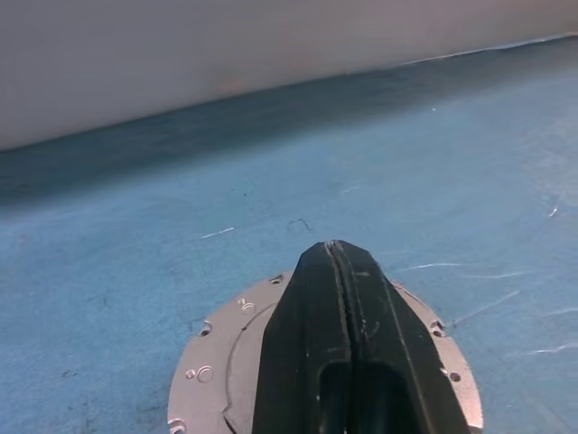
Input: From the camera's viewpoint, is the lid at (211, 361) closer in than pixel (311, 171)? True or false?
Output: true
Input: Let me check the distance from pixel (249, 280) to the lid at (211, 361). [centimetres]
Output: around 9.6 centimetres
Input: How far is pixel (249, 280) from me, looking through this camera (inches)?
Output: around 8.1 inches
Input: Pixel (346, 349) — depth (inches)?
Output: around 2.5 inches
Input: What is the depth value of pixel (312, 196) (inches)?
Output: around 10.5 inches
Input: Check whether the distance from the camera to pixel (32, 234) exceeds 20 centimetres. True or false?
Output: true
